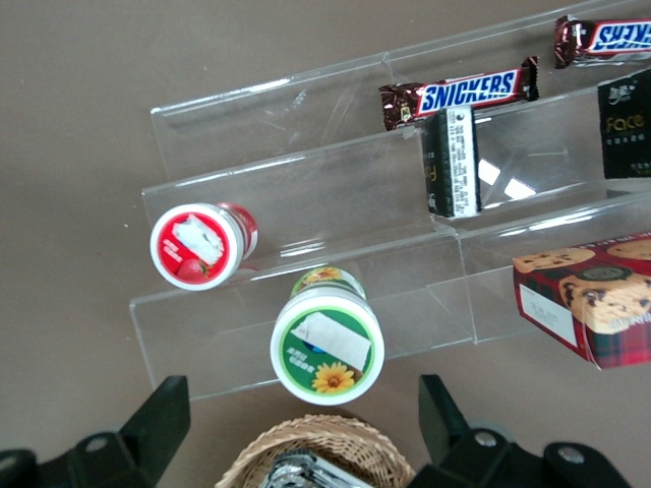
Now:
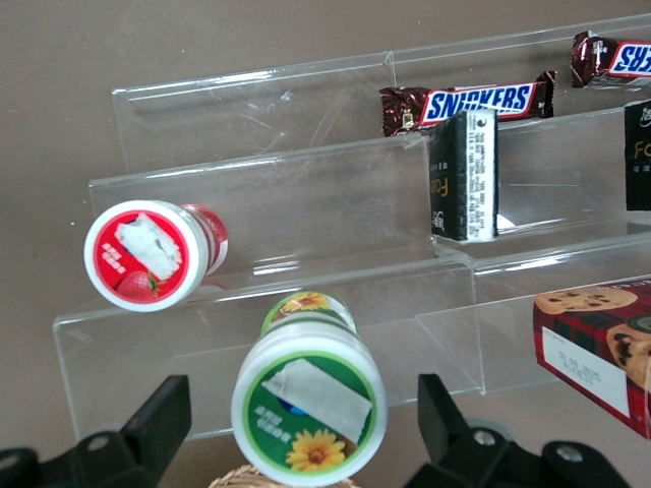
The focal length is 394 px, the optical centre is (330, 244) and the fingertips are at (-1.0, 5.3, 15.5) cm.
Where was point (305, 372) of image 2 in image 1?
[321, 321]
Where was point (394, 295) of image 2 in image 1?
[395, 265]
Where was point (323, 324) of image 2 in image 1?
[334, 288]
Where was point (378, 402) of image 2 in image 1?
[376, 340]
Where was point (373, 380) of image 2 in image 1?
[371, 325]
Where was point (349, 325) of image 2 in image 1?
[357, 291]
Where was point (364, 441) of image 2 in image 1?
[367, 370]
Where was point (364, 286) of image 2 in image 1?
[370, 260]
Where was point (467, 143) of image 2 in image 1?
[449, 135]
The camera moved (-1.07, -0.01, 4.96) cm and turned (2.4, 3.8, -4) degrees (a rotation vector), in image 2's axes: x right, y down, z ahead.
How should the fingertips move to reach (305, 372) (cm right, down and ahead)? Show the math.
Match in image 1: (321, 321)
Lens distortion: small
Corrected for the turn = (321, 321) rotated by (-2.4, -3.8, 4) degrees = (289, 337)
Parallax in y = 337 - 372 = -35 px
Pixels from centre = 337 - 244 = 93 px
Depth = (focal length * move down - pixels from centre * move ahead) / parallax = (394 * (-0.01) - 93 * 4.96) / (-35) = (-3.94 - 461.28) / (-35) = -465.22 / (-35) = 13.3 cm
Right of the camera = (x - centre x) * depth / focal length = (305 - 330) * 13.3 / 394 = -0.8 cm
Down from the camera = (y - centre y) * depth / focal length = (372 - 244) * 13.3 / 394 = 4.3 cm
From the fingertips = (right, down, depth) - fingertips = (-0.8, 4.3, 13.3) - (-1.0, 5.3, 15.5) = (0.2, -1.0, -2.2) cm
Would the fingertips close on that exact spot? maybe
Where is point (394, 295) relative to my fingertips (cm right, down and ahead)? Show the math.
Match in image 1: (395, 265)
Lens distortion: small
Corrected for the turn = (395, 265) rotated by (-2.4, -3.8, 4) degrees = (366, 285)
Parallax in x = 366 - 394 = -28 px
Pixels from centre = 366 - 330 = 36 px
Depth = (focal length * move right - pixels from centre * move ahead) / parallax = (394 * (-1.07) - 36 * 4.96) / (-28) = (-421.58 - 178.56) / (-28) = -600.14 / (-28) = 21.4 cm
Right of the camera = (x - centre x) * depth / focal length = (394 - 330) * 21.4 / 394 = 3.5 cm
Down from the camera = (y - centre y) * depth / focal length = (295 - 244) * 21.4 / 394 = 2.8 cm
From the fingertips = (right, down, depth) - fingertips = (3.5, 2.8, 21.4) - (-1.0, 5.3, 15.5) = (4.5, -2.5, 5.9) cm
Would the fingertips close on that exact spot? no
